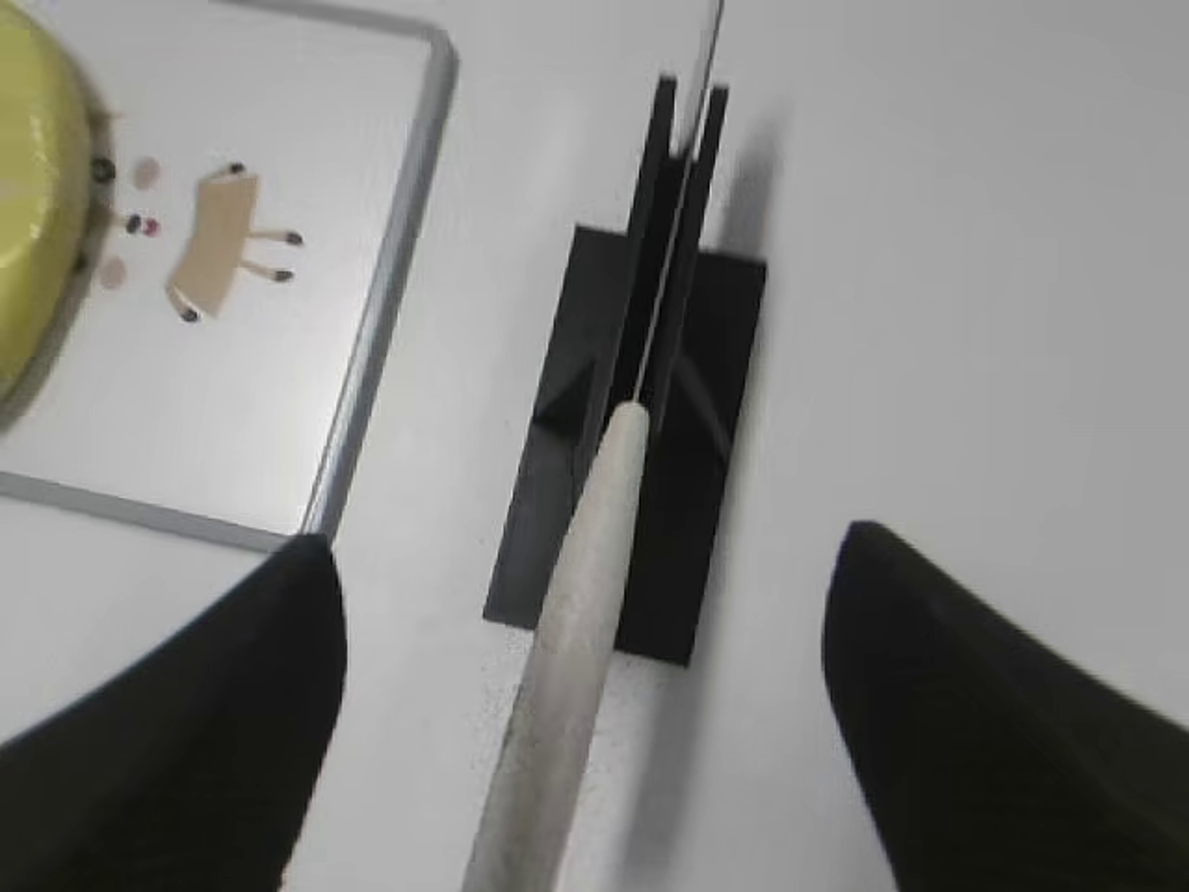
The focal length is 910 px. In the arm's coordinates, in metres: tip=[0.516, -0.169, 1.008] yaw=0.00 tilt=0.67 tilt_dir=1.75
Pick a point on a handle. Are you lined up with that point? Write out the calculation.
Handle: at (574, 614)
Spot straight below the gripper: (662, 615)
Error right in the picture ≈ -0.013 m
Error up in the picture ≈ -0.001 m
Picture right, in the arm's axes = (cos(yaw), sin(yaw)) = (cos(0.00), sin(0.00)) = (1.000, 0.000)
Picture up, in the arm's axes = (-sin(yaw), cos(yaw)) = (0.000, 1.000)
Move = error right · picture right + error up · picture up = -0.013 · (1.000, 0.000) + (-0.001) · (0.000, 1.000) = (-0.013, -0.001) m
Goal = tip + move = (0.516, -0.169) + (-0.013, -0.001) = (0.503, -0.170) m
Length of the move = √((-0.013)² + (-0.001)²) = 0.013 m
Lined up (within 0.02 m)? 0.013 < 0.02, so yes
